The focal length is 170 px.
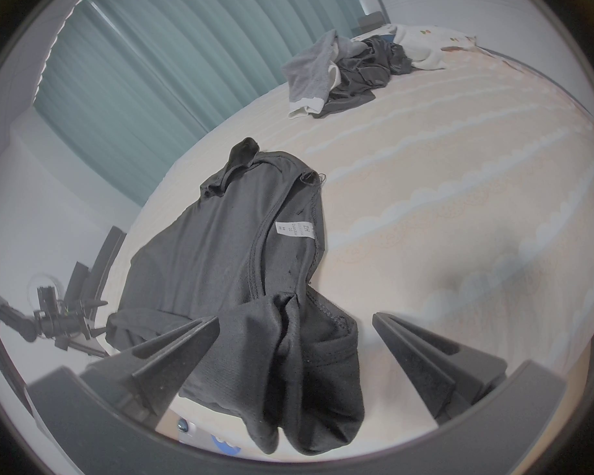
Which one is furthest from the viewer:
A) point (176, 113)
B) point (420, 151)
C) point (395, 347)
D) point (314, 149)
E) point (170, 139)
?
point (170, 139)

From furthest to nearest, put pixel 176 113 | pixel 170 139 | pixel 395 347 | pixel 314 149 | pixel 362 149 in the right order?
1. pixel 170 139
2. pixel 176 113
3. pixel 314 149
4. pixel 362 149
5. pixel 395 347

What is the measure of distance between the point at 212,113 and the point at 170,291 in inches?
66.04

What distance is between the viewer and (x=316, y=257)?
0.134 m

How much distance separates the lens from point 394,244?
0.114 m

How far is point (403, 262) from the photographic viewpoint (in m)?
0.105

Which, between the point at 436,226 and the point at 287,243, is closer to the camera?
the point at 436,226

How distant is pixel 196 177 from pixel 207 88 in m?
1.306

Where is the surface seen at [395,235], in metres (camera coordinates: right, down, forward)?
(0.075, -0.001, 0.117)

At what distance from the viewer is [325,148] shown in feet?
0.704

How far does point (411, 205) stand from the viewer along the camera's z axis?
0.398 feet

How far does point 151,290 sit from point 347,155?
15.55 inches

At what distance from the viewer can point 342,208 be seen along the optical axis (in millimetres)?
153

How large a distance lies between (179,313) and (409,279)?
25.0cm

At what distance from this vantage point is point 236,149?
0.253 meters

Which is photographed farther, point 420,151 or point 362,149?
point 362,149

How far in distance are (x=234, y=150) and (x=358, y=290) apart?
276 mm

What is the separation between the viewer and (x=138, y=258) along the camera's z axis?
36.9 cm

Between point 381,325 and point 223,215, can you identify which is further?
point 223,215

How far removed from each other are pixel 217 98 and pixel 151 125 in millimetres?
778

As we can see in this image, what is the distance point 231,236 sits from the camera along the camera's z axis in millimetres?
203

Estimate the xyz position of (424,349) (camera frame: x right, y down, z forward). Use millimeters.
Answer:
(50, 43, 49)

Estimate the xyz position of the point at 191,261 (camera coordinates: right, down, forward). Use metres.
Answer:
(-0.158, 0.036, 0.225)
